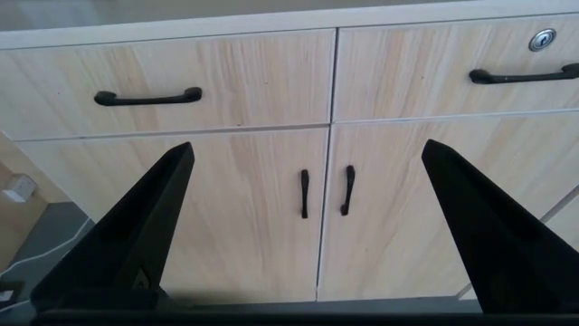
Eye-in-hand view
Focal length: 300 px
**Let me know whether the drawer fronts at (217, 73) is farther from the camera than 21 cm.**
Yes.

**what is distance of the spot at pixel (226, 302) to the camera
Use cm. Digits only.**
105.2

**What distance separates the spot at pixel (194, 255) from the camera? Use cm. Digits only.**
73.0

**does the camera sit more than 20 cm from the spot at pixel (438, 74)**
Yes.

